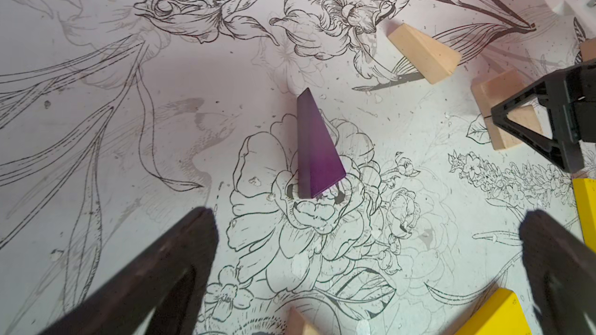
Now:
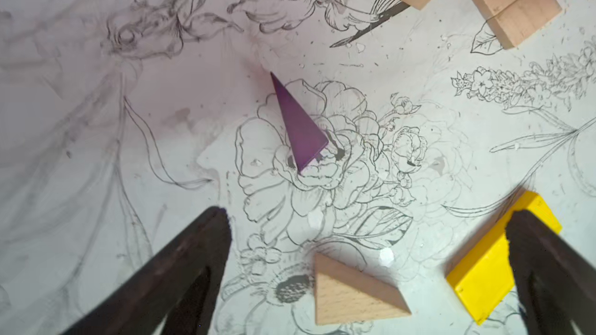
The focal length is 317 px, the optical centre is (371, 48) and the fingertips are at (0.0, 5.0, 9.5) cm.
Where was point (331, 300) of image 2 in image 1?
out of view
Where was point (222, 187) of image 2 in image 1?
[211, 198]
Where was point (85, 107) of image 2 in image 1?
[91, 60]
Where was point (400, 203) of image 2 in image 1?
[387, 270]
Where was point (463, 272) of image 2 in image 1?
out of view
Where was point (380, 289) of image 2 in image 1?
out of view
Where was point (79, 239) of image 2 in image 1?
[11, 214]
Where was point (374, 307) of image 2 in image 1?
out of view
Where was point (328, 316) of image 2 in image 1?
out of view
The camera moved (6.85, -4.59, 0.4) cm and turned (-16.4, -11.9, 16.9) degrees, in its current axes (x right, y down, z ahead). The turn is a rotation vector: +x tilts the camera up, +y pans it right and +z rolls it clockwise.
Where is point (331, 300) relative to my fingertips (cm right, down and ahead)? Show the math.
Match in image 1: out of view, so can't triangulate
Depth by eye ≈ 19.0 cm
Right of the camera ≈ -2.4 cm
Down from the camera ≈ 14.2 cm
Offset = (right, down, depth) − fingertips = (-2.4, 14.2, 19.0) − (0.0, 5.0, 9.5) = (-2.4, 9.2, 9.5) cm
Between the fingers? no
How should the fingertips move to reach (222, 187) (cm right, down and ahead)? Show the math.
Match in image 1: (211, 198)
Lens distortion: small
Without the rotation = (211, 198) rotated by (16.4, 11.9, -16.9) degrees = (327, 117)
Parallax in x = 327 − 222 = 105 px
Pixels from centre = 327 − 371 = -44 px
Depth = (focal length × move right − pixels from centre × move ahead) / parallax = (317 × 6.85 − (-44) × 0.4) / 105 = (2171.45 − (-17.6)) / 105 = 2189.05 / 105 = 20.8 cm
Right of the camera ≈ -9.8 cm
Down from the camera ≈ 8.6 cm
Offset = (right, down, depth) − fingertips = (-9.8, 8.6, 20.8) − (0.0, 5.0, 9.5) = (-9.8, 3.6, 11.3) cm
Between the fingers? no
